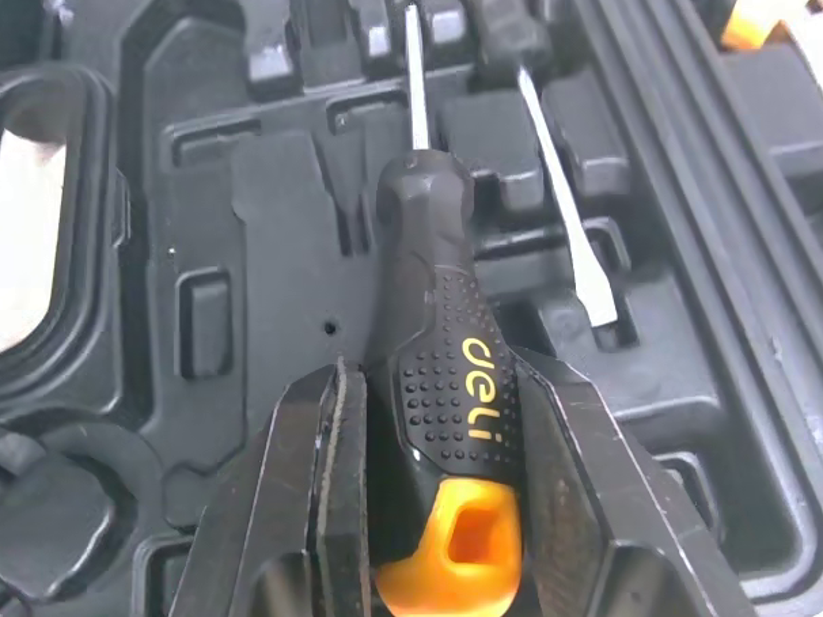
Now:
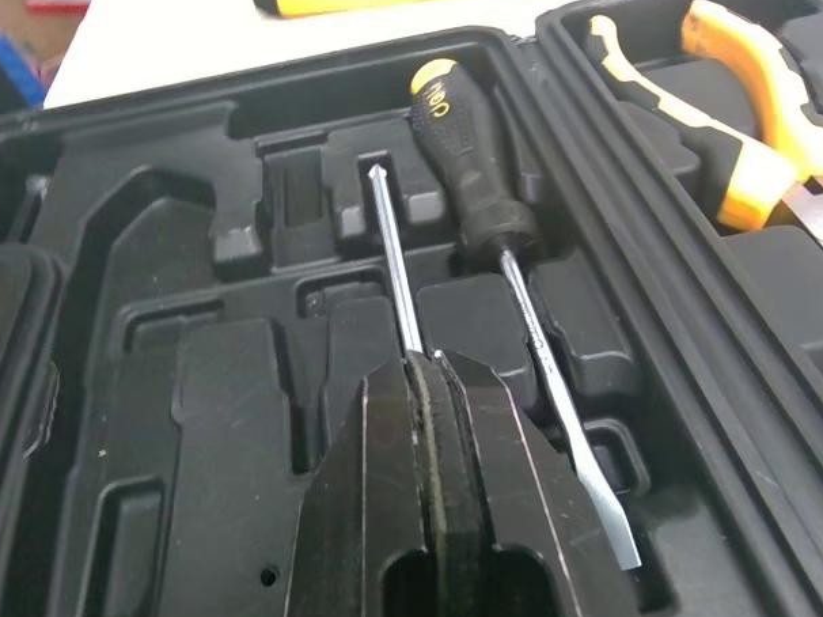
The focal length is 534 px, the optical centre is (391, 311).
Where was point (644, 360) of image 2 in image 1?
[636, 163]
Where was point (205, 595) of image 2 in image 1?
[281, 344]
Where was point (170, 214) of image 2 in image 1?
[196, 35]
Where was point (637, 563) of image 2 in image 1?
[614, 318]
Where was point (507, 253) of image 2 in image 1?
[523, 71]
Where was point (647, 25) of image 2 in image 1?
out of view
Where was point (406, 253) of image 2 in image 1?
[429, 75]
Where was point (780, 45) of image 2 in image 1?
out of view
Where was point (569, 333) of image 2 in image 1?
[574, 142]
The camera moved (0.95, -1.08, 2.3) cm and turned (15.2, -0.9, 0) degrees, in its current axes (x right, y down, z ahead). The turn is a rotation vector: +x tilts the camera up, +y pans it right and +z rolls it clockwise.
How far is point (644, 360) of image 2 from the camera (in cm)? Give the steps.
Match in image 1: (636, 163)
Lens distortion: small
Without the rotation = (636, 163) rotated by (-15.2, 0.9, 0) degrees = (637, 308)
Disparity in y = 308 - 360 = -52 px
Pixels from centre = 308 - 311 = -3 px
Depth = (focal length * move down - pixels from centre * move ahead) / disparity = (534 * (-1.08) - (-3) * 2.3) / (-52) = (-576.72 - (-6.9)) / (-52) = -569.82 / (-52) = 11.0 cm
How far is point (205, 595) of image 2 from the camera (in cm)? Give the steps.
Match in image 1: (281, 344)
Lens distortion: small
Without the rotation = (281, 344) rotated by (-15.2, 0.9, 0) degrees = (284, 492)
Disparity in y = 492 - 595 = -103 px
Pixels from centre = 492 - 311 = 181 px
Depth = (focal length * move down - pixels from centre * move ahead) / disparity = (534 * (-1.08) - 181 * 2.3) / (-103) = (-576.72 - 416.3) / (-103) = -993.02 / (-103) = 9.6 cm
